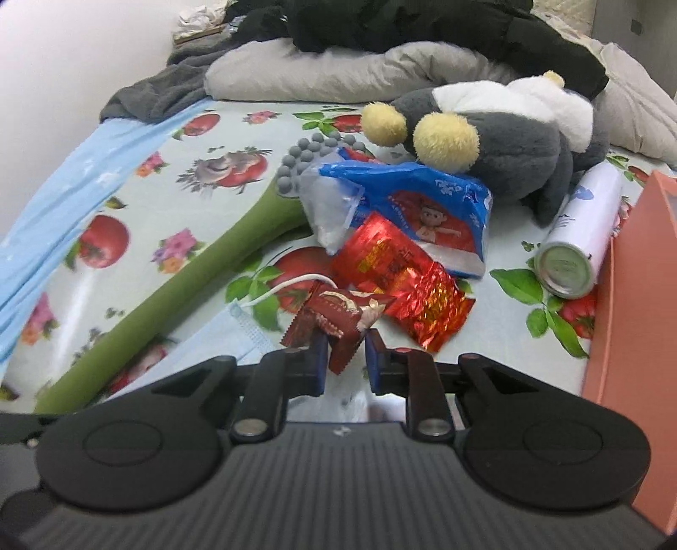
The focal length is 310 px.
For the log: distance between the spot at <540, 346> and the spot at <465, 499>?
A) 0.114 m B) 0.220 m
B) 0.220 m
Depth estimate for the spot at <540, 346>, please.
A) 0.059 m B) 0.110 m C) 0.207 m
C) 0.207 m
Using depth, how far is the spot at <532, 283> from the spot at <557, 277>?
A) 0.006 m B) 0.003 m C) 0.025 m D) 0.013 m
C) 0.025 m
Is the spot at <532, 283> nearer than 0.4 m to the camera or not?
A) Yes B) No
A) Yes
